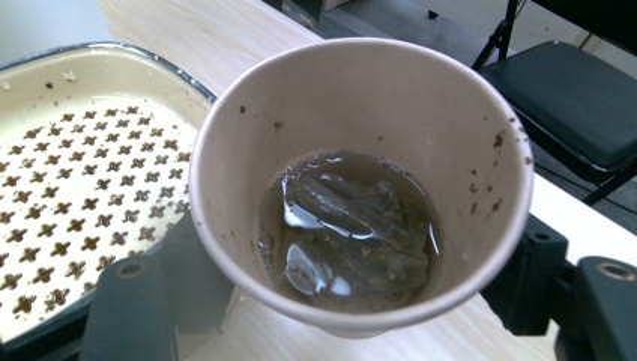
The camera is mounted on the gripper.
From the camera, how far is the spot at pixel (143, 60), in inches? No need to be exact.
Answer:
approximately 7 inches
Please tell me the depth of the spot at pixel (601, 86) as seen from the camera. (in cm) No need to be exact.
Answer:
approximately 82 centimeters
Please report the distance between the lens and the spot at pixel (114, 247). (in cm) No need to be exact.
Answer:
approximately 14 centimeters
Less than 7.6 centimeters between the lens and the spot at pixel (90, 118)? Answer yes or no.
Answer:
no
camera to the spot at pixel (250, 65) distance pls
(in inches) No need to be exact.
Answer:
approximately 15 inches
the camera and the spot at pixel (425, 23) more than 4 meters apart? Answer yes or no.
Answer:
no
